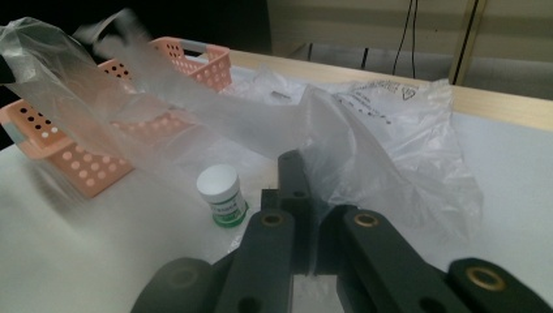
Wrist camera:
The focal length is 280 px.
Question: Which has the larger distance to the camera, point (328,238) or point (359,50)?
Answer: point (359,50)

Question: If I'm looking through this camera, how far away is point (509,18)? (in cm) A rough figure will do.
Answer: 114

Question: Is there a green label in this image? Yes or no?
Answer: Yes

